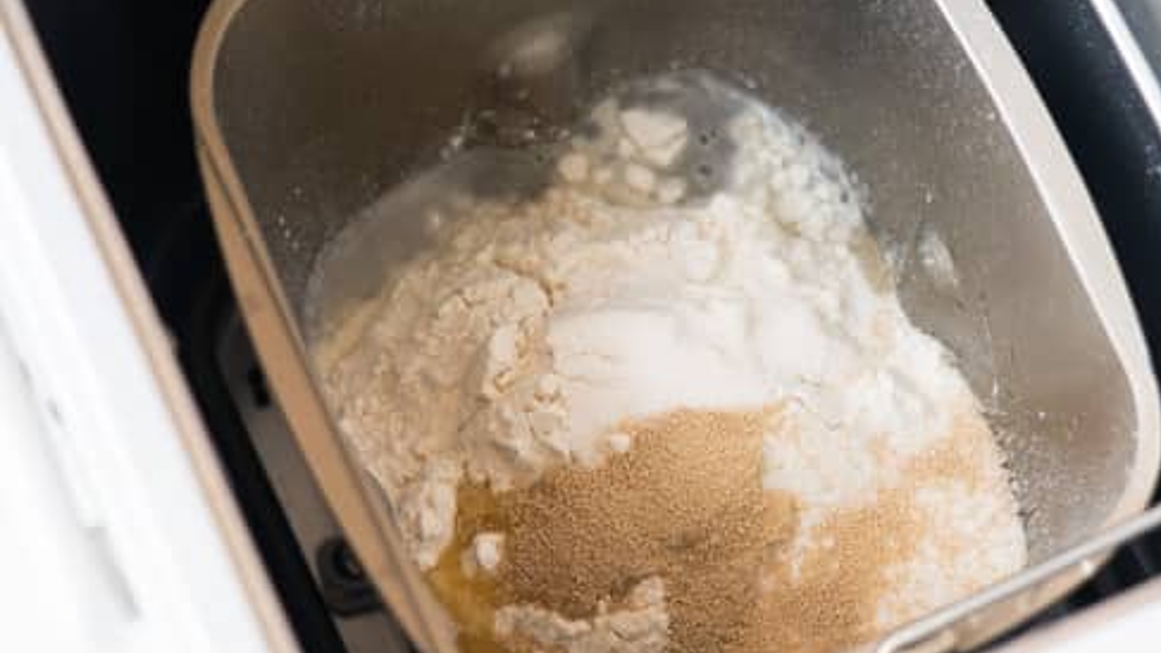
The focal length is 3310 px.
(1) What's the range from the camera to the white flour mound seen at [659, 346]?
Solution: The distance between the lens and the white flour mound seen at [659, 346] is 59.5 cm.
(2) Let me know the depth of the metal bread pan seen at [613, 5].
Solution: Seen from the camera, the metal bread pan seen at [613, 5] lies at a depth of 60.7 cm.
